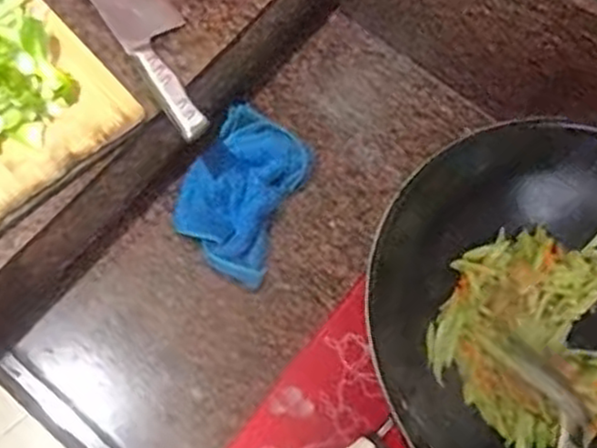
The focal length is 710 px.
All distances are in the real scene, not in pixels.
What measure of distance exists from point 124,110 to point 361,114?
301 millimetres

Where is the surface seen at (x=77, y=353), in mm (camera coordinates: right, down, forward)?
(-220, 129, 700)

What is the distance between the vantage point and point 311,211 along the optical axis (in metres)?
0.790

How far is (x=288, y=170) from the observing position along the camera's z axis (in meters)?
0.757

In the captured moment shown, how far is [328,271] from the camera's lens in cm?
77.0

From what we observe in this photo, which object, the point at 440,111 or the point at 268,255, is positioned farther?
the point at 440,111

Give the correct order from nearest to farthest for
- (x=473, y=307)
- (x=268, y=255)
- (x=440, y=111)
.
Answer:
(x=473, y=307), (x=268, y=255), (x=440, y=111)

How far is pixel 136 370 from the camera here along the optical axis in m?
0.712

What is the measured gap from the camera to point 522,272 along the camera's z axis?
0.684m

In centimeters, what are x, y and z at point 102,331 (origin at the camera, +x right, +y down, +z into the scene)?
(-19.8, 10.7, 70.9)

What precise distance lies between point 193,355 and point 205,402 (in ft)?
0.155

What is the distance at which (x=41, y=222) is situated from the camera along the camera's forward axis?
60.5 cm

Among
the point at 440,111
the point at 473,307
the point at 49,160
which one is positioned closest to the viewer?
the point at 49,160

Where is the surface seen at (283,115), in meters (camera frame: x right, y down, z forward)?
(-0.018, -0.124, 0.810)

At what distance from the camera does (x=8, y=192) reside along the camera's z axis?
1.951ft

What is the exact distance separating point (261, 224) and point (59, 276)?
21.2cm

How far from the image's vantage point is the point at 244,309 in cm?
74.1

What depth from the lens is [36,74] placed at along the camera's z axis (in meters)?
0.608

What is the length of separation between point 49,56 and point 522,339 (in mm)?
502

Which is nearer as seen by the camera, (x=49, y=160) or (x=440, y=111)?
(x=49, y=160)

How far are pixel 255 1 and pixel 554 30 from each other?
0.932 ft

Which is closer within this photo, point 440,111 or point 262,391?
point 262,391

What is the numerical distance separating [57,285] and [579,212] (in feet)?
1.665
